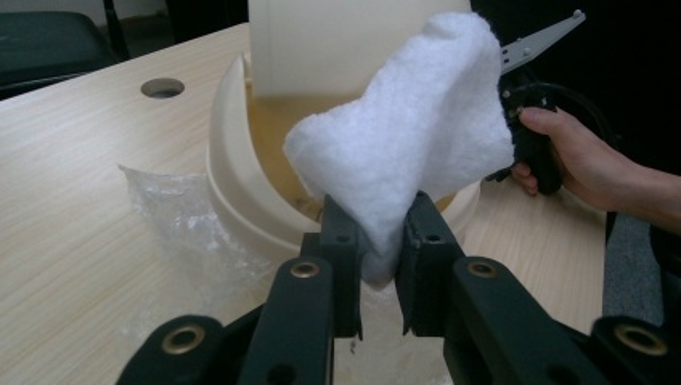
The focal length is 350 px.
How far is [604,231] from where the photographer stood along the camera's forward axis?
1.193 feet

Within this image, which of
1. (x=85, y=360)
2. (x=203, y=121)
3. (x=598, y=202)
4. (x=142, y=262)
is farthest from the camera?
(x=203, y=121)

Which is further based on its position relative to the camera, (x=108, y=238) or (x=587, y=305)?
(x=587, y=305)

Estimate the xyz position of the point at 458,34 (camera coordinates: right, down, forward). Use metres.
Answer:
(0.029, -0.040, 0.087)

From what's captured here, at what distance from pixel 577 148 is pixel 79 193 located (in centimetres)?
43.9

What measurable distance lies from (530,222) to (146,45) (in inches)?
63.34

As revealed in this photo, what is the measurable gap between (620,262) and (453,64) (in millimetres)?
1624

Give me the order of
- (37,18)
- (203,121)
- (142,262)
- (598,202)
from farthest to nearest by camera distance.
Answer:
(37,18) > (203,121) > (598,202) > (142,262)

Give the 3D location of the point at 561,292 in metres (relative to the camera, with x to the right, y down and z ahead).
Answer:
(0.191, 0.087, 0.300)

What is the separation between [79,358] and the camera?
0.212 metres

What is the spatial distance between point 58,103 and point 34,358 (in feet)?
0.947

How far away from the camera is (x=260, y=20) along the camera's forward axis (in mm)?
121

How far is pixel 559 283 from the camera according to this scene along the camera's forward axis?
30.7 centimetres

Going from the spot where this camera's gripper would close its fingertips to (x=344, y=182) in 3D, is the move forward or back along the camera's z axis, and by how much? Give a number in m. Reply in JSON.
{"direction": "back", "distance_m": 0.024}

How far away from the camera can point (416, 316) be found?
0.081 meters

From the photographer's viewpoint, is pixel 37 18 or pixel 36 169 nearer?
pixel 36 169

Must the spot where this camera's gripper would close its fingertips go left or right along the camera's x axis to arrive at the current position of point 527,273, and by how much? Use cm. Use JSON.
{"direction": "right", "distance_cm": 15.7}

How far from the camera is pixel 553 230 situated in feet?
1.162

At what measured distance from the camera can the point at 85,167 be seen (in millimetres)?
319

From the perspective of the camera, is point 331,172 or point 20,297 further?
point 20,297

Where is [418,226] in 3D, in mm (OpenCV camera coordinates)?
(18, 8, 83)

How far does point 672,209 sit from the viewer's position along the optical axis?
300 mm

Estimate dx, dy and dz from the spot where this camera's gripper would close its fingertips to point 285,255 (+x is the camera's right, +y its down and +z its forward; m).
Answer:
(-0.031, 0.017, 0.022)

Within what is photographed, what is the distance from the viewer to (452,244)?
7.6 centimetres

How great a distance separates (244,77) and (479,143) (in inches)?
3.54

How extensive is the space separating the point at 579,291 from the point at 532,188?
117 millimetres

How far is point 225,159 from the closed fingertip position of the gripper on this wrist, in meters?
0.061
